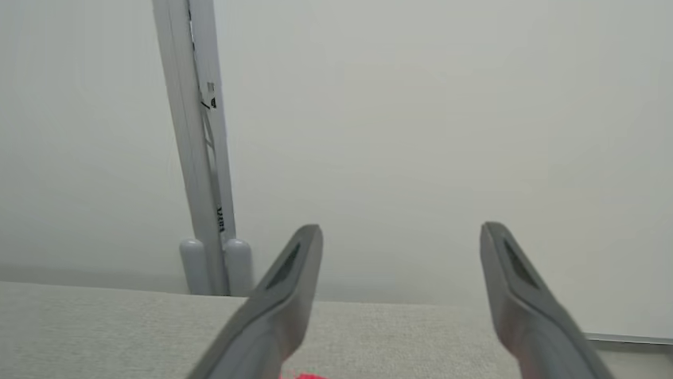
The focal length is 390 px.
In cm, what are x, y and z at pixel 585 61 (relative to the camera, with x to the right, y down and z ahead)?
(33.2, -17.1, 47.7)

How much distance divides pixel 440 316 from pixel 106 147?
523mm

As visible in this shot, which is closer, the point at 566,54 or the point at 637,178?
the point at 566,54

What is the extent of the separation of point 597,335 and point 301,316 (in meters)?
0.883

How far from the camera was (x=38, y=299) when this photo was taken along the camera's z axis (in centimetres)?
41.7

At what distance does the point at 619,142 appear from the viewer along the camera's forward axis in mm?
529

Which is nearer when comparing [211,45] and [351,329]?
[351,329]

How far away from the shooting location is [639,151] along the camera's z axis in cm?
53.1

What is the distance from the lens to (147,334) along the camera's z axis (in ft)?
1.254

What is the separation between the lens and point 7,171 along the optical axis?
2.139 ft

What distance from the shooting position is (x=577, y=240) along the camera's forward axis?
0.628 meters

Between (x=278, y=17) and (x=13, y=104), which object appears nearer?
(x=278, y=17)

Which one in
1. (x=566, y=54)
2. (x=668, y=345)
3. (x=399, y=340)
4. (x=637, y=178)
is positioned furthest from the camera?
(x=668, y=345)

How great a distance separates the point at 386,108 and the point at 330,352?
327mm

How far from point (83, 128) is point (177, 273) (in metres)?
0.283

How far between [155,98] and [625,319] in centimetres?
91.3

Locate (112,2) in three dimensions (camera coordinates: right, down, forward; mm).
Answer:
(-275, -231, 509)

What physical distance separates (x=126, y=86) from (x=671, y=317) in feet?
3.394

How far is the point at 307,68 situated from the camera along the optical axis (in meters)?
0.535

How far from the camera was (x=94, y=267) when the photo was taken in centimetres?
75.1

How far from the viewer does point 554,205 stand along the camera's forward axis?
1.960ft

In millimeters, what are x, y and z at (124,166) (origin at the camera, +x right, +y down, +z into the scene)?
(-312, -36, 632)

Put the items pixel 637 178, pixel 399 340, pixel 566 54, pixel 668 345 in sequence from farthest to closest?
pixel 668 345, pixel 637 178, pixel 566 54, pixel 399 340
